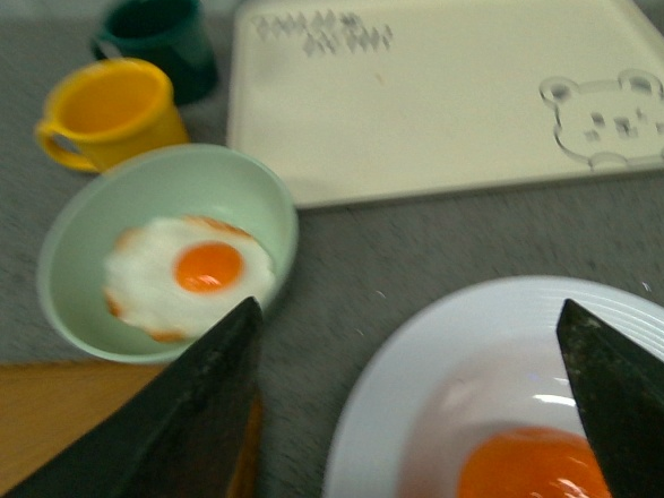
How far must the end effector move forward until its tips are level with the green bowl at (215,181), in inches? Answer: 7.4 in
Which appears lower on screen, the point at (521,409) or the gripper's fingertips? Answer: the point at (521,409)
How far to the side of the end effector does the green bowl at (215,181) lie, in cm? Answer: left 10.4 cm
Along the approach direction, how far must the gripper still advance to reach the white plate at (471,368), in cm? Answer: 8.9 cm
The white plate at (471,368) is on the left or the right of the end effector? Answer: right
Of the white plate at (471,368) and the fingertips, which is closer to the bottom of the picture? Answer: the white plate at (471,368)
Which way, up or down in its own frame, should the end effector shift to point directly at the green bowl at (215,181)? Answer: down
